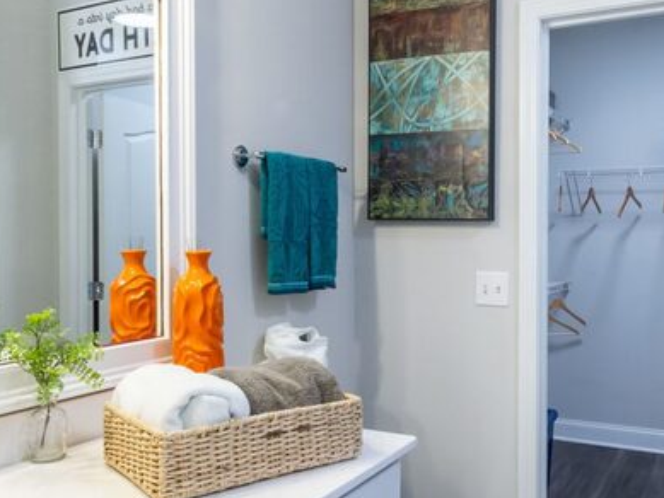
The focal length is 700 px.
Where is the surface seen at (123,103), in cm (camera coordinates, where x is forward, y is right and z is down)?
(158, -45, -32)

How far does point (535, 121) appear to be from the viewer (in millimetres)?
2036

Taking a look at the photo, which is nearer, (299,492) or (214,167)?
(299,492)

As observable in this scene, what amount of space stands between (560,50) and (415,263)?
7.74 feet

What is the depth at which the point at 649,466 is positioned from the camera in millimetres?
3620

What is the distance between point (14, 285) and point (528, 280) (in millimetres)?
1365

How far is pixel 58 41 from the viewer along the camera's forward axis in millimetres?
1454

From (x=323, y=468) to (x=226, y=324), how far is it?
2.14 feet

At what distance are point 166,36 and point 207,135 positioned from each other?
0.25 m

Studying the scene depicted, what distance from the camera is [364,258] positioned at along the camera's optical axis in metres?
2.36

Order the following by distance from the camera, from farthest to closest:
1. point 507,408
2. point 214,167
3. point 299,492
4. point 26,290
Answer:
point 507,408 > point 214,167 > point 26,290 > point 299,492

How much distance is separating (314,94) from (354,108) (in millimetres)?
234

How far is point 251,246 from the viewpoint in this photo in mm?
1908

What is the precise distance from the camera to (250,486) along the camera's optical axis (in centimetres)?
118

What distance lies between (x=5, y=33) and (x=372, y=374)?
1.50 meters

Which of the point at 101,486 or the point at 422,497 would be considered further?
the point at 422,497

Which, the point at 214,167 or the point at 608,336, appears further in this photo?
the point at 608,336

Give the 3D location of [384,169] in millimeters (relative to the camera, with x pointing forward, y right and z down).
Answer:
(2281, 174, -259)

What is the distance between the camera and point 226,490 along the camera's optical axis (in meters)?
1.16

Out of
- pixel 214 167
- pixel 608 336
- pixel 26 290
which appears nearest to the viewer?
pixel 26 290

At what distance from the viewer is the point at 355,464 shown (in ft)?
4.22

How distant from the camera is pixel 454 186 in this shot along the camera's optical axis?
7.09 ft

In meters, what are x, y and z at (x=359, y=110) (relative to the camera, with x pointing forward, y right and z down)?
(2.34, 0.09, -0.46)
